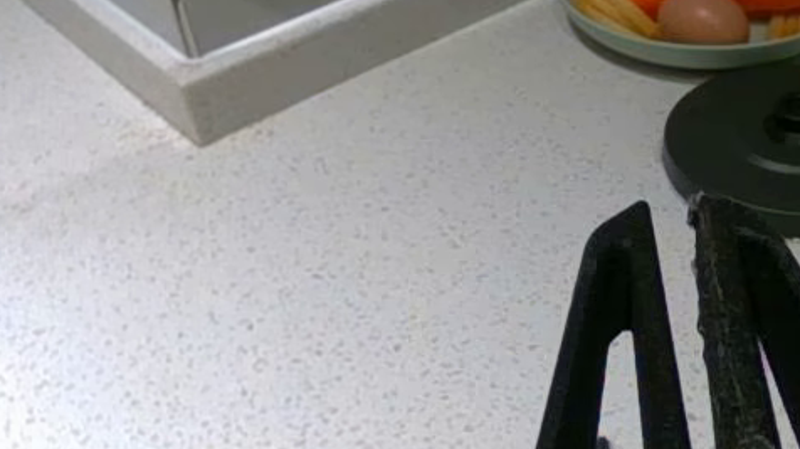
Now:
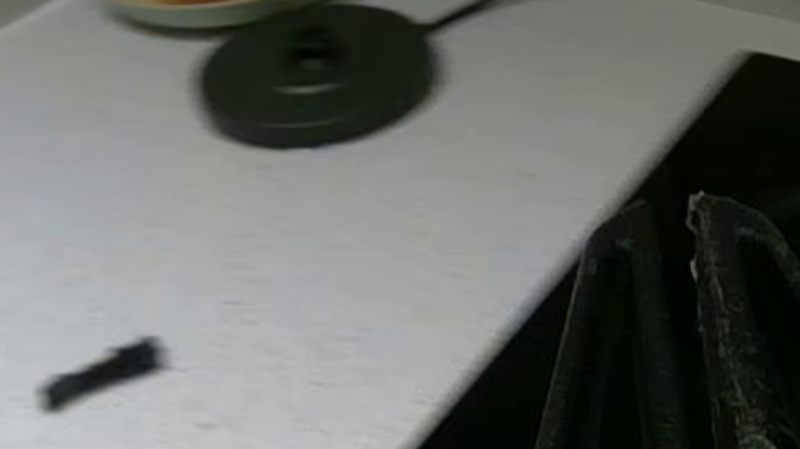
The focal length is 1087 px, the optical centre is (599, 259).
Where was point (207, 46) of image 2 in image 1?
[670, 88]
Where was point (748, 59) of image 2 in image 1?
out of view
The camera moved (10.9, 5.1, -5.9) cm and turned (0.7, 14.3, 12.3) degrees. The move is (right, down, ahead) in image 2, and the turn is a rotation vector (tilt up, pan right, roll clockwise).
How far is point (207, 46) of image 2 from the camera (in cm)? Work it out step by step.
Match in image 1: (670, 88)
Lens distortion: small
Without the rotation = (670, 88) rotated by (-0.7, -14.3, -12.3) degrees = (361, 117)
Disparity in x = 361 − 207 = 154 px
Pixels from centre = 361 − 599 = -238 px
Depth = (focal length × move right − pixels from centre × move ahead) ÷ disparity = (1087 × 10.9 − (-238) × (-5.9)) ÷ 154 = (11848.3 − 1404.2) ÷ 154 = 10444.1 ÷ 154 = 67.8 cm
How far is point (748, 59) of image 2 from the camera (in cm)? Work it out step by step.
Match in image 1: out of view, so can't triangulate
Estimated depth ≈ 63.0 cm
